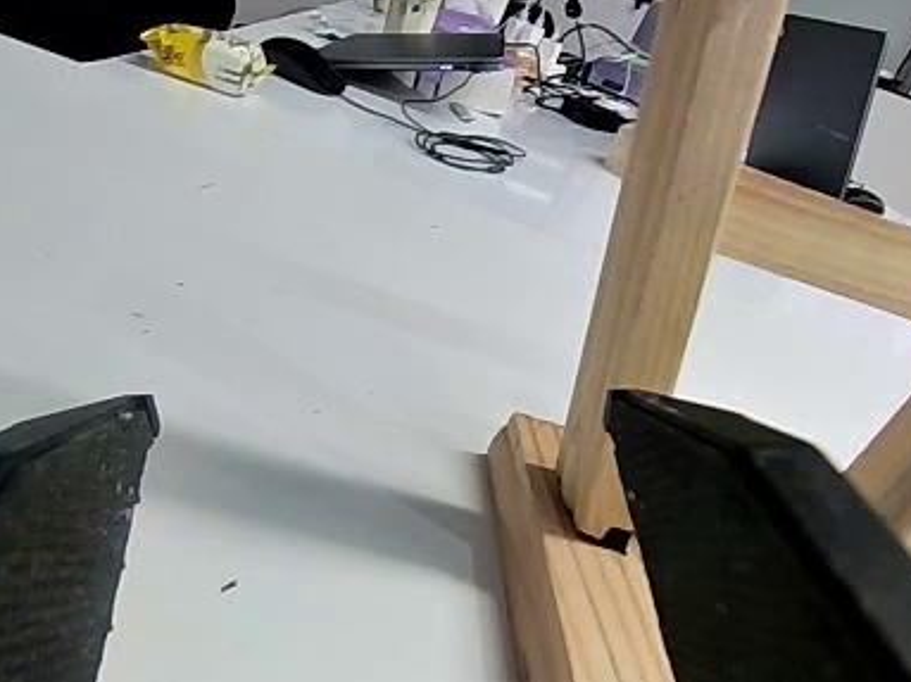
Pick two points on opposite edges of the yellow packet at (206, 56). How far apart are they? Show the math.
Real size ≈ 10.3 cm
Edges: (143, 36), (265, 76)
Size in pixels = √((265 − 143)² + (76 − 36)²) = 128 px
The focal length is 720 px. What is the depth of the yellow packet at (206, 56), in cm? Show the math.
Distance = focal length × real size ÷ size in pixels = 720 × 10.3 ÷ 128 = 57.9 cm
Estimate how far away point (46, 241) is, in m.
0.32
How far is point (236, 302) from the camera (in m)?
0.33
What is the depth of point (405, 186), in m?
0.56
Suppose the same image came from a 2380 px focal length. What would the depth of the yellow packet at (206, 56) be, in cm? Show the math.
Distance = focal length × real size ÷ size in pixels = 2380 × 10.3 ÷ 128 = 191.5 cm
